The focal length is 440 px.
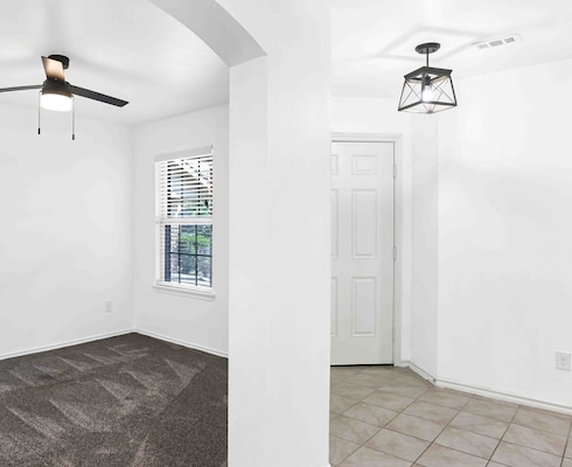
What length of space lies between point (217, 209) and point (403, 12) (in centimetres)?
269

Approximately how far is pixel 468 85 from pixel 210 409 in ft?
10.2

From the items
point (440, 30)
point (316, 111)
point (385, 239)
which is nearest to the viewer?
point (316, 111)

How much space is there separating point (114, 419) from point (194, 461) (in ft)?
2.79

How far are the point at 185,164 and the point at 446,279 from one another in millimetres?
3033

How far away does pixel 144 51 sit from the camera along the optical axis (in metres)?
3.02

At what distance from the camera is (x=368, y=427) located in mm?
2811

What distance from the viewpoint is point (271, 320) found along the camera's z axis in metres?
1.90

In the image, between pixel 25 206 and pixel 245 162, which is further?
pixel 25 206

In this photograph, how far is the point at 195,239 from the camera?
4.89m

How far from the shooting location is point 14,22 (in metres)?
2.58

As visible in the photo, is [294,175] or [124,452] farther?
[124,452]

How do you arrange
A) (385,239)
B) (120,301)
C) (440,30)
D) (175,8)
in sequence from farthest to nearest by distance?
1. (120,301)
2. (385,239)
3. (440,30)
4. (175,8)

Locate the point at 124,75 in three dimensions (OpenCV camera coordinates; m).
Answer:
(-1.28, -1.25, 3.49)

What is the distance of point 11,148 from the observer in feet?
14.3

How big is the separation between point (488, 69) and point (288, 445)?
2894mm

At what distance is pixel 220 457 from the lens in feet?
8.11

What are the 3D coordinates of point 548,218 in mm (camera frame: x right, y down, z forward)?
(1871, -105, 3059)

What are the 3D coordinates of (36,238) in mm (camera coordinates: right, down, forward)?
(-2552, 53, 4571)

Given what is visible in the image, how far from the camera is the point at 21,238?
4.46 m

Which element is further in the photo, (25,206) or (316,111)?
(25,206)

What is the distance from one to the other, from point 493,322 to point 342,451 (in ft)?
5.17

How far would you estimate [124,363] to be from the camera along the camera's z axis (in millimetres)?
4179
